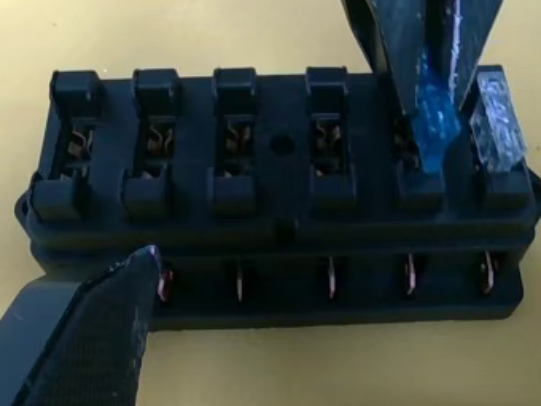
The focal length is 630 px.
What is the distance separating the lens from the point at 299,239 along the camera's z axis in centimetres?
10.4

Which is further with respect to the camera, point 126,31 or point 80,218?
point 126,31

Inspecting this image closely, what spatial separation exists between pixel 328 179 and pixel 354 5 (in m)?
0.033

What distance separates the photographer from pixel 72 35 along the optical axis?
16.4cm

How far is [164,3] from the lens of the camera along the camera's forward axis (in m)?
0.169

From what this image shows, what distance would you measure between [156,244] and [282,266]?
0.022 metres

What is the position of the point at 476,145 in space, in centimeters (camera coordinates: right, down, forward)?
(3.6, -1.0, 10.6)

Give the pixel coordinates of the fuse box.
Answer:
[280,195]

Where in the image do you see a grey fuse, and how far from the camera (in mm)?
(498, 123), 103 mm

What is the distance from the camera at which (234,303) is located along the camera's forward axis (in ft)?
0.378

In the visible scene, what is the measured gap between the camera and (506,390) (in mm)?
109

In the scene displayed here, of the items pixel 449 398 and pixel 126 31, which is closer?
pixel 449 398

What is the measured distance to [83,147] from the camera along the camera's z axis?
117 mm

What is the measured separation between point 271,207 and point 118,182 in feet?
0.088

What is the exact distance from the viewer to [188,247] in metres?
0.107

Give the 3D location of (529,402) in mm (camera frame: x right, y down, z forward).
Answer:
(46, 36, 108)

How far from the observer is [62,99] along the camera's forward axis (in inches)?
4.55

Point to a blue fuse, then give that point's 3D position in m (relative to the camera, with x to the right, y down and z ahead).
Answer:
(430,129), at (0.025, -0.012, 0.096)

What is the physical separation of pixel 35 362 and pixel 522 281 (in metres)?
0.094
